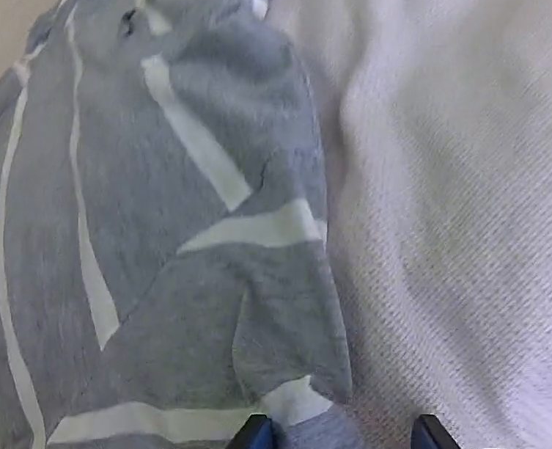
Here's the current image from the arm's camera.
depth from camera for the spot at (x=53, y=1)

51.7 centimeters

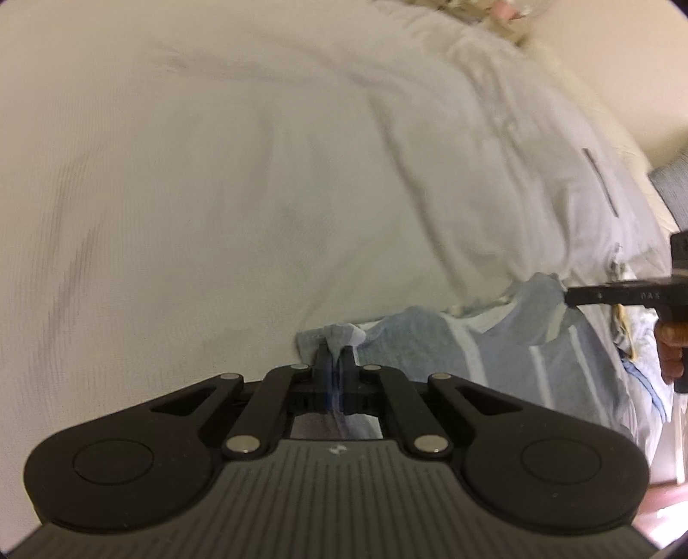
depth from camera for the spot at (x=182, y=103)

22.0 centimeters

